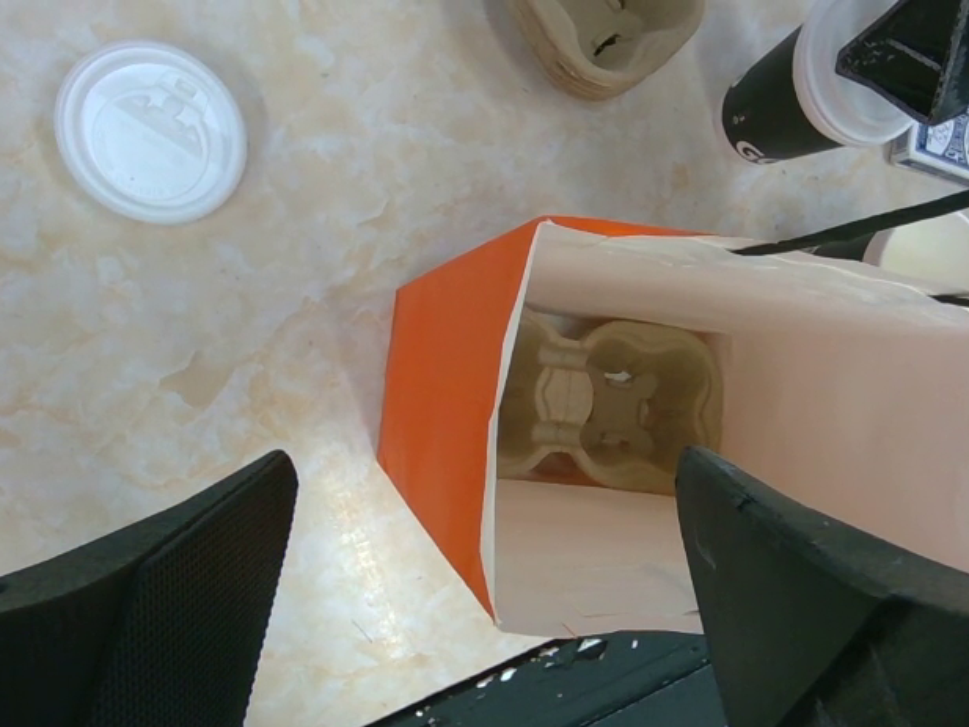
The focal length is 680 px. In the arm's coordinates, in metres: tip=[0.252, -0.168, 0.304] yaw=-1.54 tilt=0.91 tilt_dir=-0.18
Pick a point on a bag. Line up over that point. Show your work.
Bag: at (921, 409)
Going straight down, the gripper lands at: (363, 414)
Offset right in the image ≈ 0.200 m
Offset up in the image ≈ 0.009 m
Image right, in the arm's axes = (cos(yaw), sin(yaw)) = (cos(-1.54), sin(-1.54)) = (0.031, -1.000)
Image up, in the arm's axes = (-sin(yaw), cos(yaw)) = (1.000, 0.031)
Move = offset right * image right + offset up * image up = 0.200 * (0.031, -1.000) + 0.009 * (1.000, 0.031) = (0.015, -0.200) m
Goal = tip + move = (0.252, -0.168) + (0.015, -0.200) = (0.267, -0.368) m
Length of the move = sqrt(0.015^2 + (-0.200)^2) = 0.201 m
Already lined up (within 0.02 m)? 0.201 >= 0.02, so no
